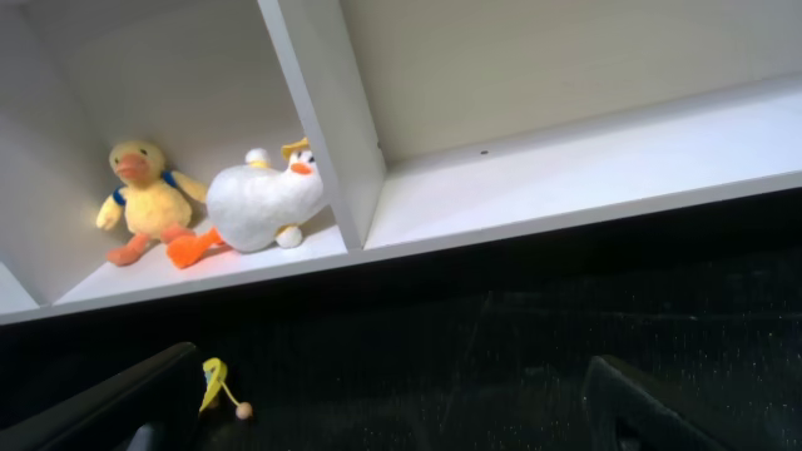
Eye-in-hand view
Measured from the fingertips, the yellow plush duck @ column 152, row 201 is 0.426 meters away.
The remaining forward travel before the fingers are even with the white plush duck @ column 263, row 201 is 0.235 meters.
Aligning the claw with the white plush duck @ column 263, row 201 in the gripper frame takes 0.117 meters left and 0.067 meters down.
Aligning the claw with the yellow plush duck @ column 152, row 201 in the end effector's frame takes 0.267 meters left and 0.104 meters down.
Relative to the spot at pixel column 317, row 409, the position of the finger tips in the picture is higher.
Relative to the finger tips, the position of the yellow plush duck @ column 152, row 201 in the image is higher.
